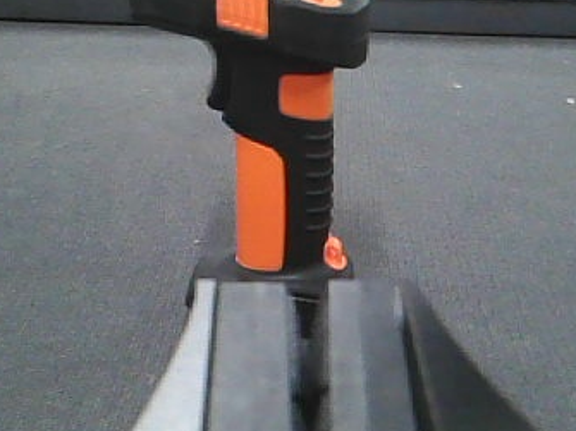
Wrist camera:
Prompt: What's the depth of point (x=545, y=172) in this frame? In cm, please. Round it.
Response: ~59 centimetres.

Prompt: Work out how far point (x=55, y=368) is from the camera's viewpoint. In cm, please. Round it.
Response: ~39 centimetres.

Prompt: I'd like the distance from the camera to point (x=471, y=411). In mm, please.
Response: ~89 millimetres.

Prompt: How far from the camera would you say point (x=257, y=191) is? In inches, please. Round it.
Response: ~15 inches.

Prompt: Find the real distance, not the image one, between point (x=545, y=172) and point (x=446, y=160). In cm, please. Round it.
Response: ~7 centimetres.

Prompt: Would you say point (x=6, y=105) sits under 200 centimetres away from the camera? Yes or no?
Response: Yes.

